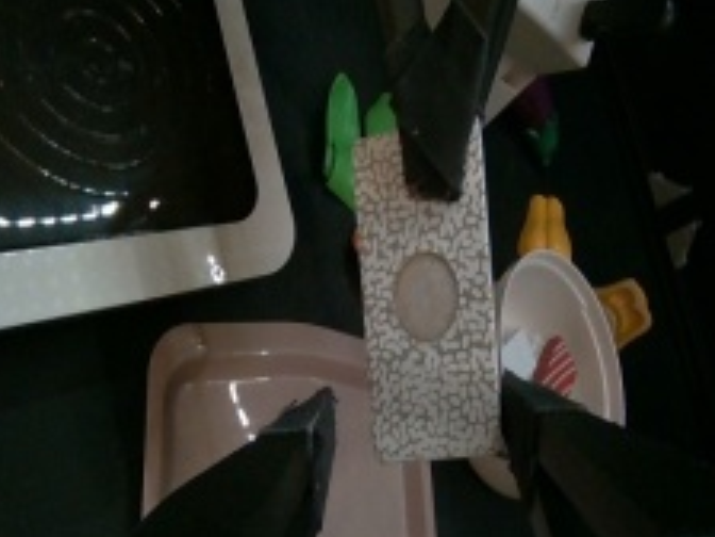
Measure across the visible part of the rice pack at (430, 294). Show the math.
Real size ~ 3.3 cm
Edges: (365, 300), (492, 289)
Apparent size = sqrt((492 - 365)**2 + (300 - 289)**2) = 127 px
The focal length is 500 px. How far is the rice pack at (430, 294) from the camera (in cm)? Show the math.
Depth = focal length * real size / apparent size = 500 * 3.3 / 127 = 13.0 cm
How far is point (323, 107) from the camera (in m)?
0.32
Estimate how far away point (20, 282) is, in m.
0.18
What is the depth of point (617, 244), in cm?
47.1
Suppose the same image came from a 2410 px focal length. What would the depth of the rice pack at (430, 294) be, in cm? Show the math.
Depth = focal length * real size / apparent size = 2410 * 3.3 / 127 = 62.6 cm
